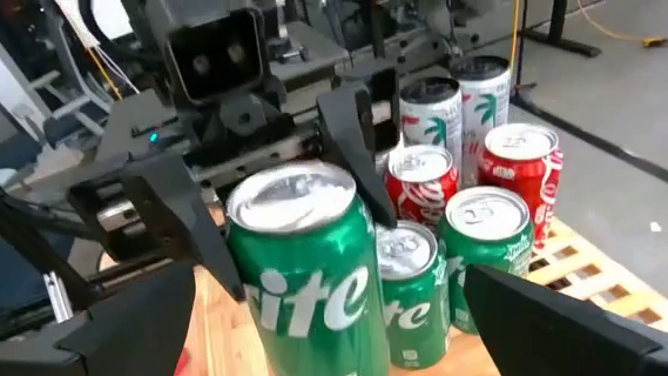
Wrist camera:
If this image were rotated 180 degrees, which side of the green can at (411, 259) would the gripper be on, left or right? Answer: right
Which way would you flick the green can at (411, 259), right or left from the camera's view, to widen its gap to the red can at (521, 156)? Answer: left
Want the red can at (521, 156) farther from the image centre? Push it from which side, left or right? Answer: left
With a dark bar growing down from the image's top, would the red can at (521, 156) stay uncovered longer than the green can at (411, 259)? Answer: no
